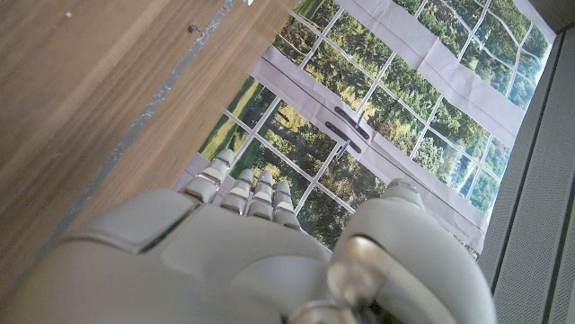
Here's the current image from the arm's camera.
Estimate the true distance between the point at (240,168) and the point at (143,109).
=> 29 cm
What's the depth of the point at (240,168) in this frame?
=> 50 cm.
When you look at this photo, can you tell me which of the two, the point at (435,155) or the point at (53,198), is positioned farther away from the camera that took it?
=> The farther one is the point at (435,155).
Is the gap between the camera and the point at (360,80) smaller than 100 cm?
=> Yep.
